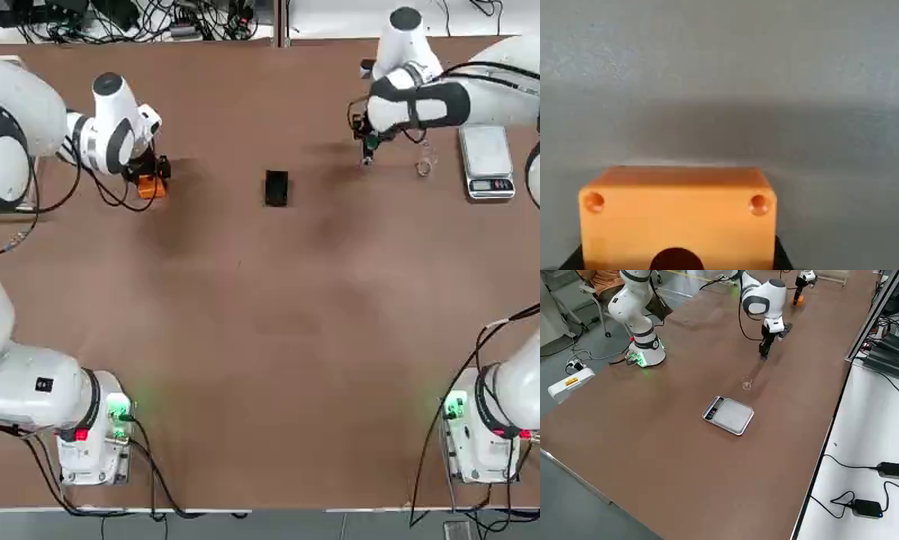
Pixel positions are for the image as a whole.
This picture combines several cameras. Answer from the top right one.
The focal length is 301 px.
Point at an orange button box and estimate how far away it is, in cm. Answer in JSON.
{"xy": [714, 225], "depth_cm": 11.3}
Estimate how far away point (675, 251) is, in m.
0.125
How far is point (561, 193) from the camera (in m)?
0.149
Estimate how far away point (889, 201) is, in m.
0.145
